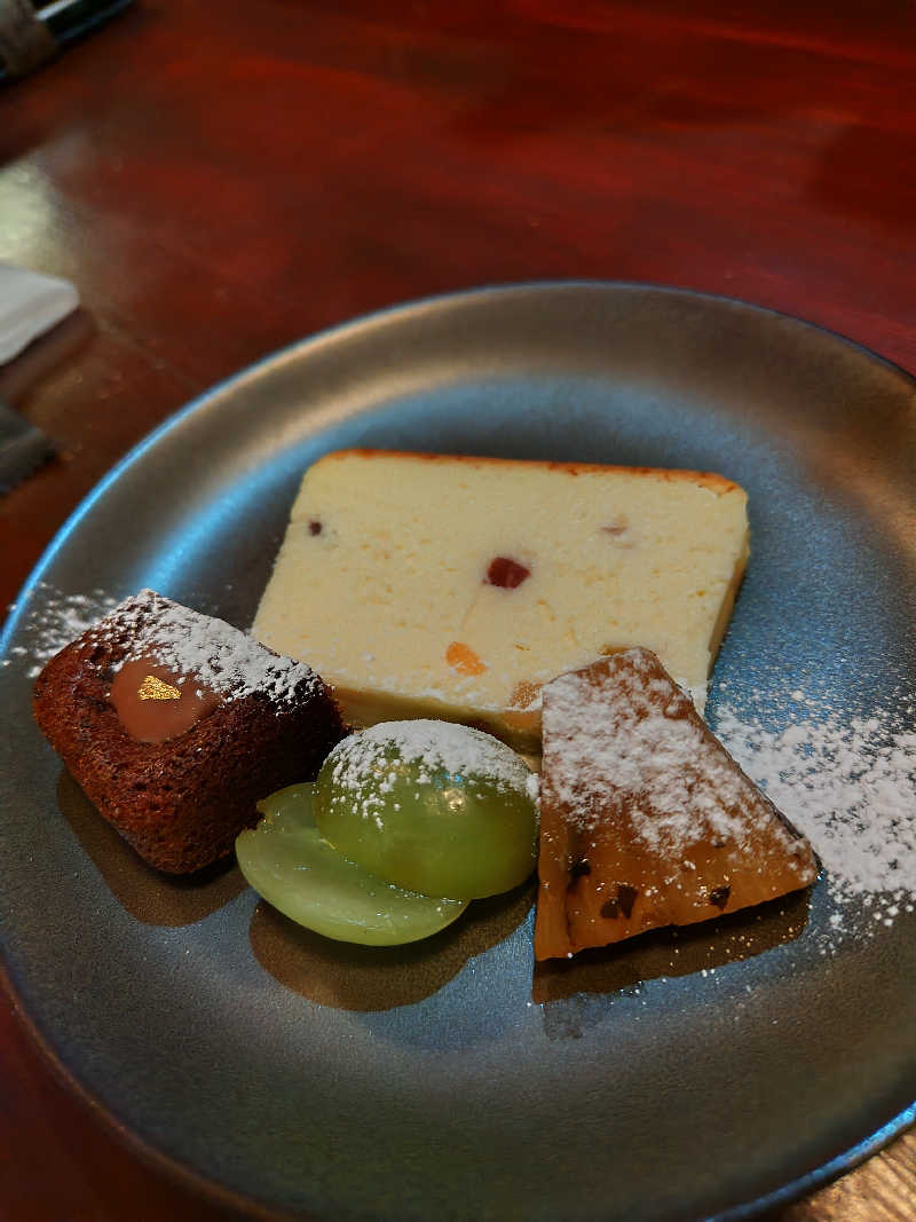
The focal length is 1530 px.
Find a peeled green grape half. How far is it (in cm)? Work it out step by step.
Location: (331, 880)
Edge pixels: (245, 832), (426, 936)
Apparent size = √((426 − 245)² + (936 − 832)²) = 209 px
Physical size ≈ 2.9 cm
Depth = focal length × physical size / apparent size = 1530 × 2.9 / 209 = 21.2 cm
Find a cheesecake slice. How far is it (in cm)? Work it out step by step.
Location: (497, 578)
Edge pixels: (262, 600), (747, 557)
Apparent size = √((747 − 262)² + (600 − 557)²) = 487 px
Physical size ≈ 8.0 cm
Depth = focal length × physical size / apparent size = 1530 × 8.0 / 487 = 25.1 cm
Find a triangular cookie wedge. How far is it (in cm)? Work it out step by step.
Location: (647, 813)
Edge pixels: (577, 671), (701, 920)
Apparent size = √((701 − 577)² + (920 − 671)²) = 278 px
Physical size ≈ 3.8 cm
Depth = focal length × physical size / apparent size = 1530 × 3.8 / 278 = 20.9 cm
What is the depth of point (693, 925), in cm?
20.8
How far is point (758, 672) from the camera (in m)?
0.234
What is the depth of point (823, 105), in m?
0.330
